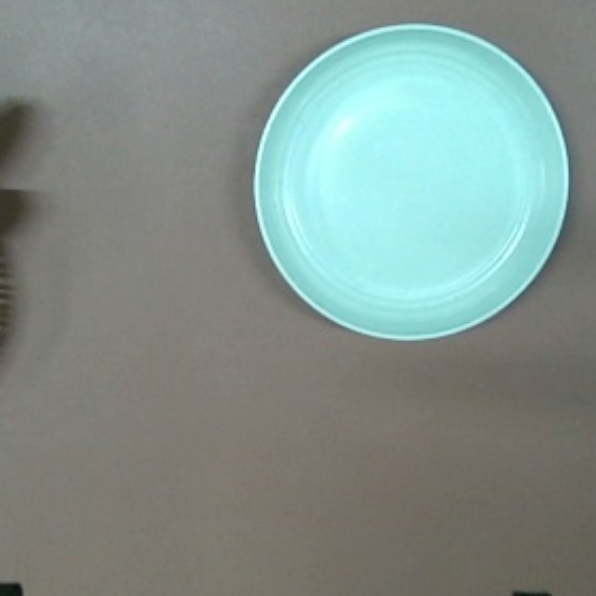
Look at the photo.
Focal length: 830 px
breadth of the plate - 203 millimeters
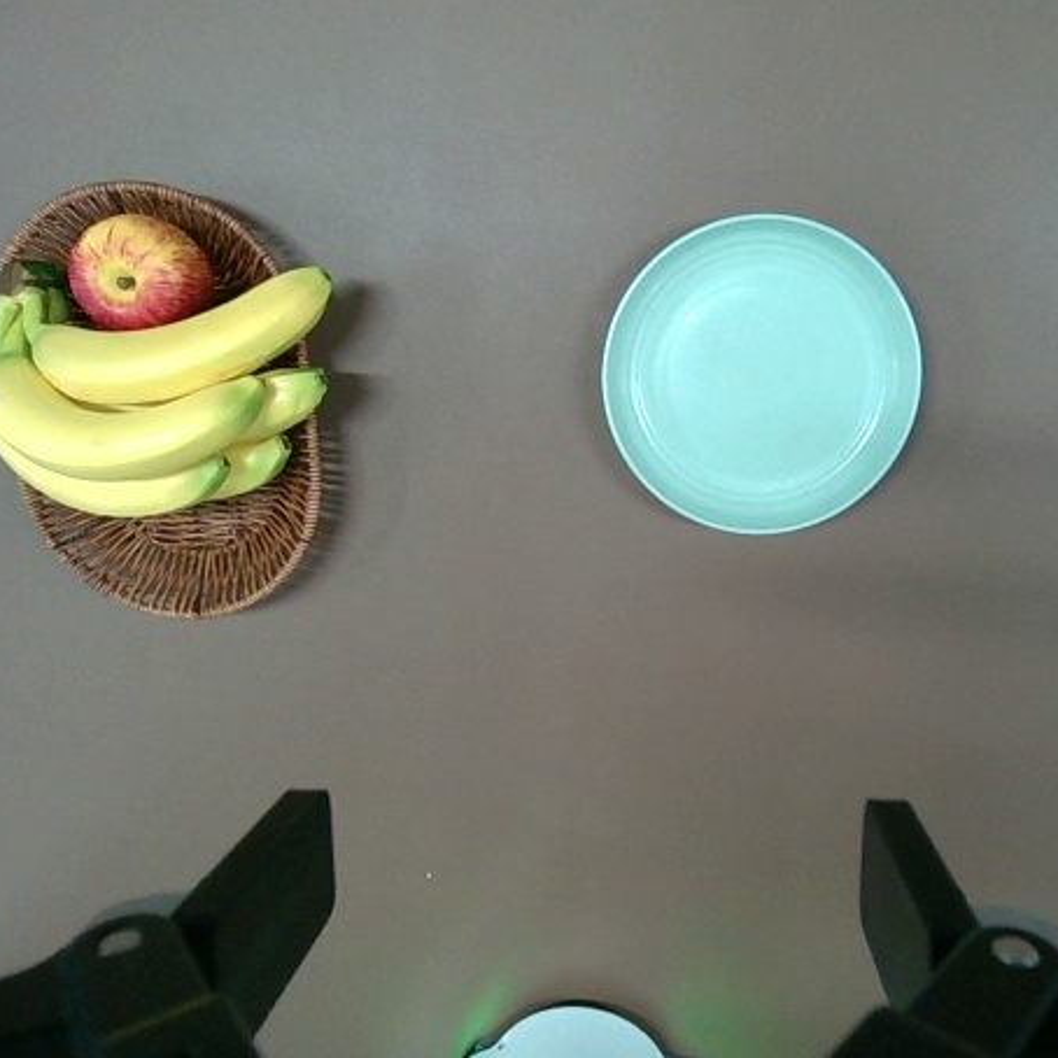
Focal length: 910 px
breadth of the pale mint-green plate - 202 millimeters
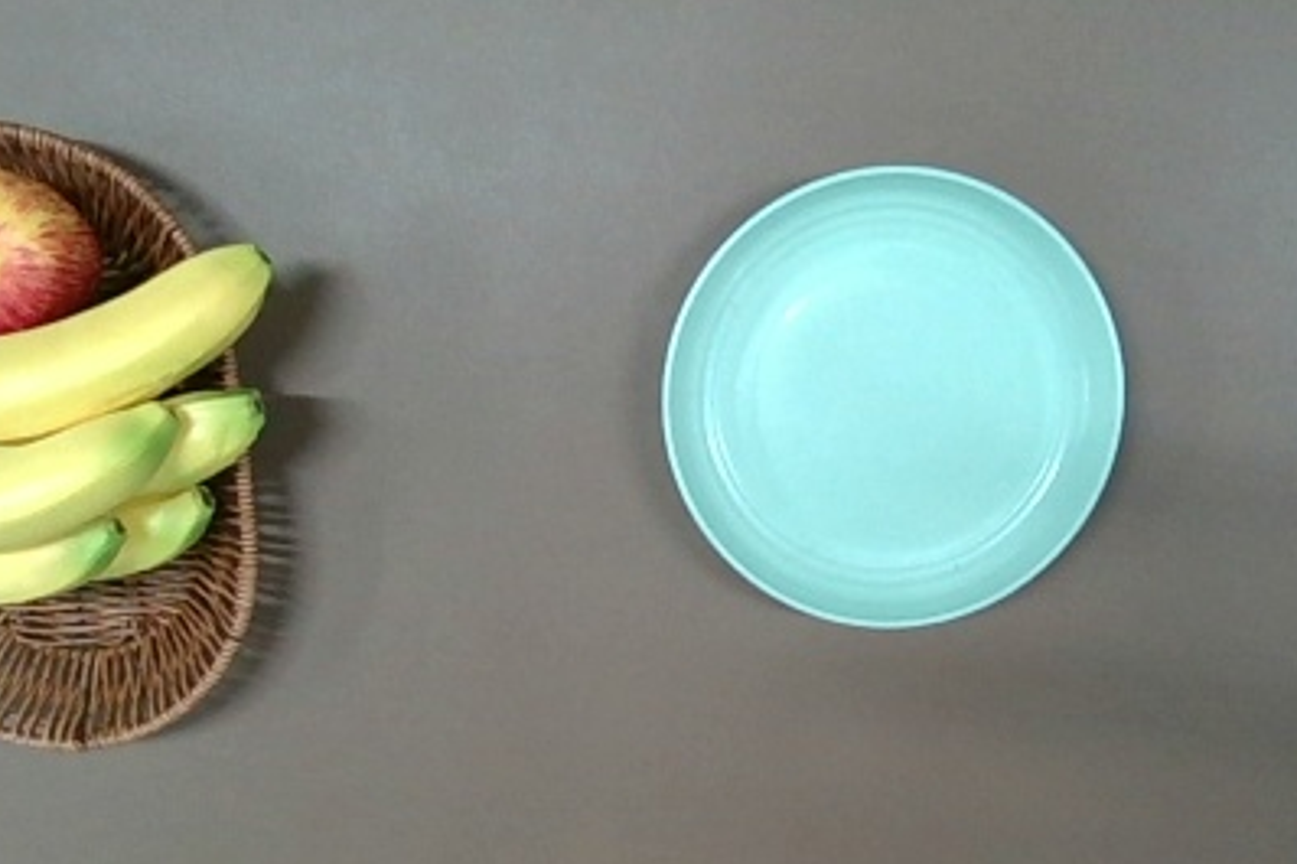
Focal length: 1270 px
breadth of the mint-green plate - 203 millimeters
